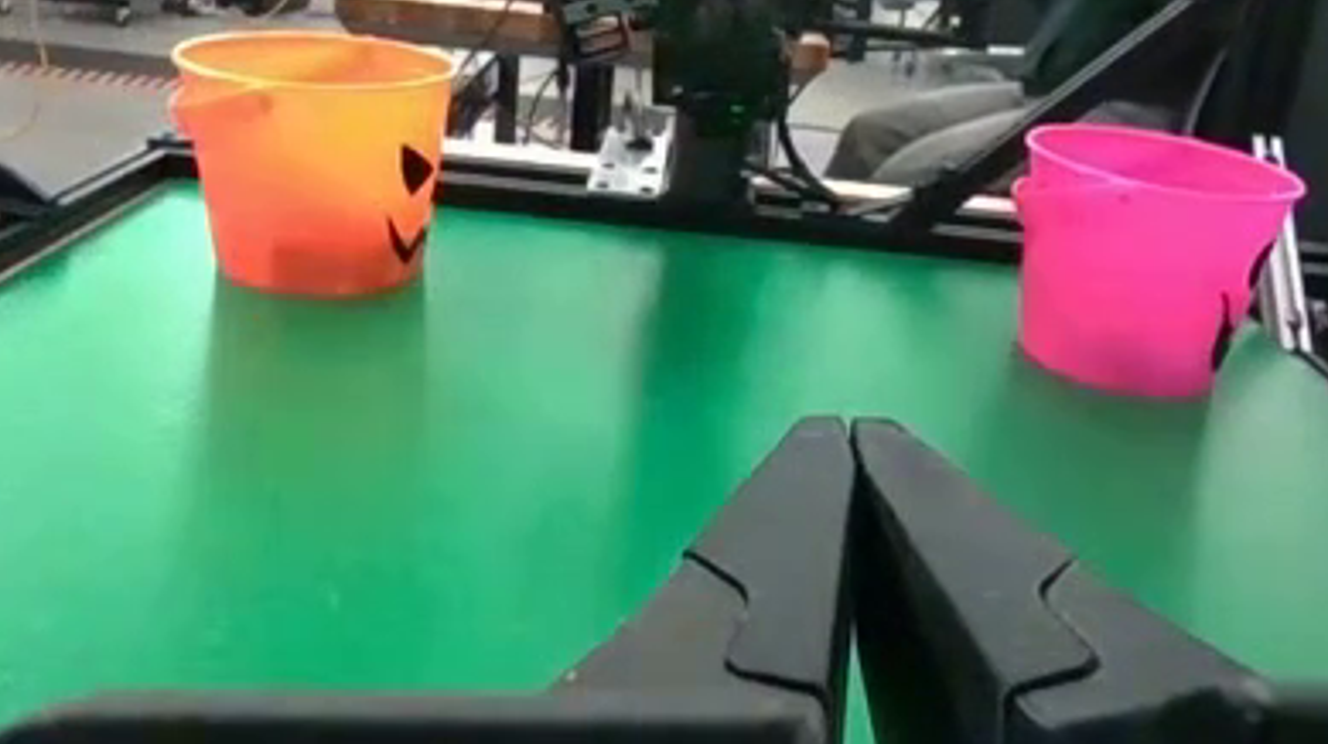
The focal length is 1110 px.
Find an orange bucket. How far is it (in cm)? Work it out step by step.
Pixel: (308, 107)
Edge pixels: (199, 163), (438, 163)
Apparent size = 438 − 199 = 239 px
Real size ≈ 11.6 cm
Distance = focal length × real size / apparent size = 1110 × 11.6 / 239 = 53.9 cm
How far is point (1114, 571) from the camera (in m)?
0.42
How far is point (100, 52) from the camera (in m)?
4.49
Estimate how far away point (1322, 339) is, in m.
0.77
